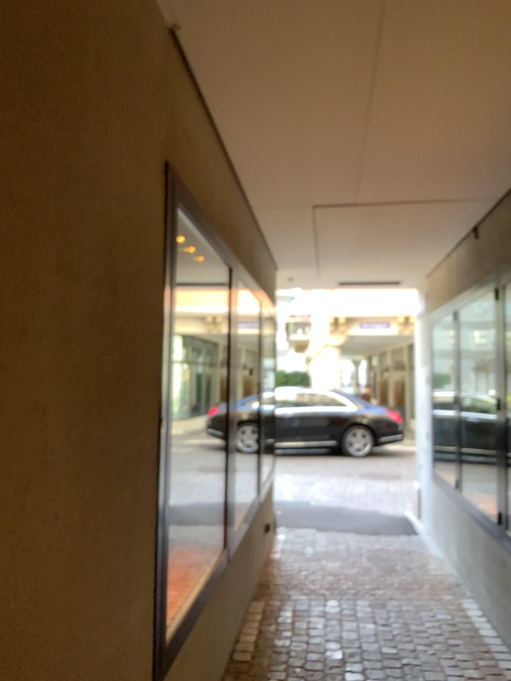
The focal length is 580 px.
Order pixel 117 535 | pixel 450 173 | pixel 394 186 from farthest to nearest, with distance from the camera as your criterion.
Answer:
1. pixel 394 186
2. pixel 450 173
3. pixel 117 535

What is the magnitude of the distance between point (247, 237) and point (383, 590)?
262cm

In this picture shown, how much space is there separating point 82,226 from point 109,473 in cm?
58

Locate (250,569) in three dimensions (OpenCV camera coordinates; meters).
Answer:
(-0.04, 1.49, 3.73)

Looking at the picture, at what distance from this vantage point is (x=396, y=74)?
2051 mm

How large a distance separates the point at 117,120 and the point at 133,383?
659mm

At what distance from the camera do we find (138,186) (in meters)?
1.55

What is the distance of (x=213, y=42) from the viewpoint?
6.19 feet

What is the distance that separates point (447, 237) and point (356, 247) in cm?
80

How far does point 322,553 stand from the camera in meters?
4.77

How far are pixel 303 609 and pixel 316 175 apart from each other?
2.70 m

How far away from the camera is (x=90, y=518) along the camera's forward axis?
4.12 ft

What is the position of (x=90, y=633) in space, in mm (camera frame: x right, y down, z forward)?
(-362, 642, 1257)

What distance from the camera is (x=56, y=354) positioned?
1.10m

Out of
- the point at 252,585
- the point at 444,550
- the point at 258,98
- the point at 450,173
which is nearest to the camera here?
the point at 258,98

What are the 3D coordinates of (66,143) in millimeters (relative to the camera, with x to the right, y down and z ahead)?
(-372, -382, 1130)

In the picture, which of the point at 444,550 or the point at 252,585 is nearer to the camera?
the point at 252,585

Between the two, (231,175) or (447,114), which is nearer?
(447,114)

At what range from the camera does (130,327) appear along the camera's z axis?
4.92ft

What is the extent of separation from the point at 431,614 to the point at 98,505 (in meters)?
3.12

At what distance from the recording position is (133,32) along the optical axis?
58.9 inches

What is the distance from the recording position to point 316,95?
2207 mm
